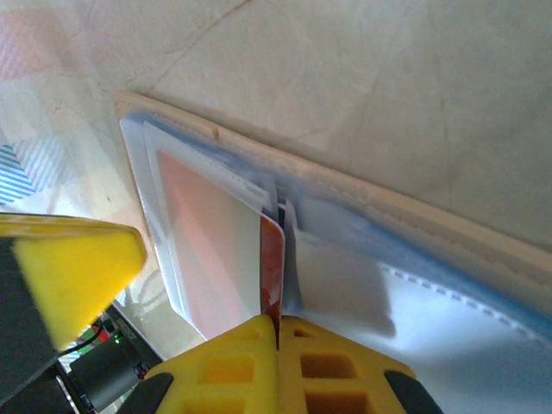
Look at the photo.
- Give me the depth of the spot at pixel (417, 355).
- 6.9 centimetres
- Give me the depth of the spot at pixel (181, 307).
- 16.4 centimetres
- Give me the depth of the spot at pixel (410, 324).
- 6.7 centimetres
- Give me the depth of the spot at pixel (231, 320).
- 12.8 centimetres
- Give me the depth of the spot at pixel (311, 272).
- 8.3 centimetres
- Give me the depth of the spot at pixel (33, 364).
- 9.5 centimetres
